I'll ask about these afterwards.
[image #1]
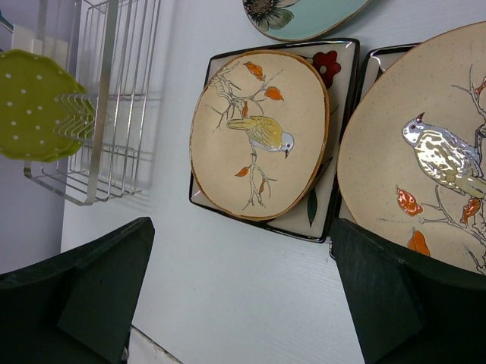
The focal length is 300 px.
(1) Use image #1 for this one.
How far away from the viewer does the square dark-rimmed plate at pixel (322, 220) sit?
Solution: 30.5 cm
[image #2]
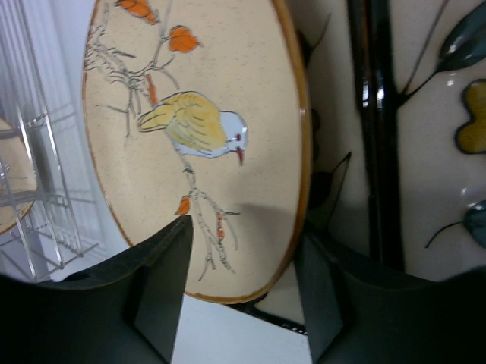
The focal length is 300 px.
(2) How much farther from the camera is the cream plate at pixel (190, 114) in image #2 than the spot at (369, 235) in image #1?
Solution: 5.2 cm
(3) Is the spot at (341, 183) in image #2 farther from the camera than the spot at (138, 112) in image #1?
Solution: no
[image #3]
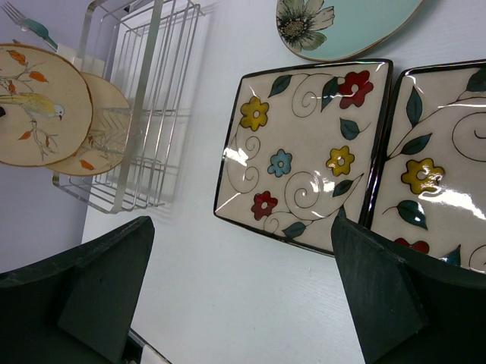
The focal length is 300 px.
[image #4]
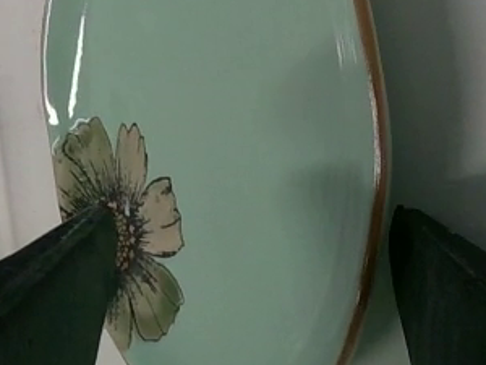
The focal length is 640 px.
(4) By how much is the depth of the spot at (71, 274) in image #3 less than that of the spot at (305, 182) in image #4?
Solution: 8.2 cm
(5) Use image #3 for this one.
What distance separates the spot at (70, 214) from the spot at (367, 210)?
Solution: 75.0 cm
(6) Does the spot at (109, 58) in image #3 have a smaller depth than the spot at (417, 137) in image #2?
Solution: no
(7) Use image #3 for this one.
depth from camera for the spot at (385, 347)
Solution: 9.2 cm
